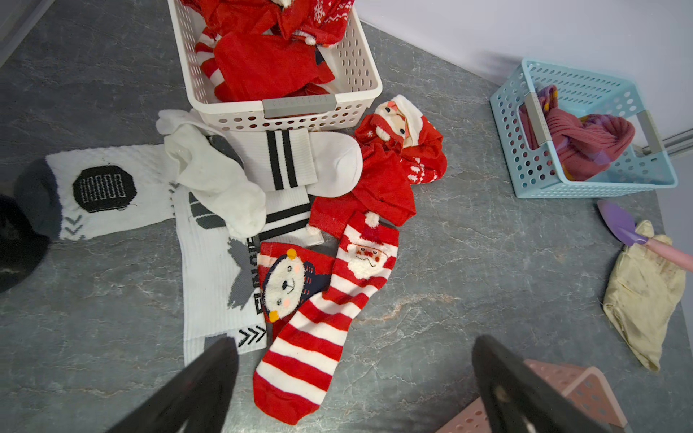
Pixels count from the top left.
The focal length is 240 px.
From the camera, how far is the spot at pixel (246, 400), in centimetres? 25.2 centimetres
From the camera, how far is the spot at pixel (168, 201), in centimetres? 27.1 centimetres
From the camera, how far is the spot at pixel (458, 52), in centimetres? 48.1 centimetres
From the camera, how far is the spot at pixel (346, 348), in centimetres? 28.8 centimetres
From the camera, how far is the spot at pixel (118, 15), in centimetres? 31.6 centimetres
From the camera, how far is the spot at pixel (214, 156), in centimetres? 25.3 centimetres
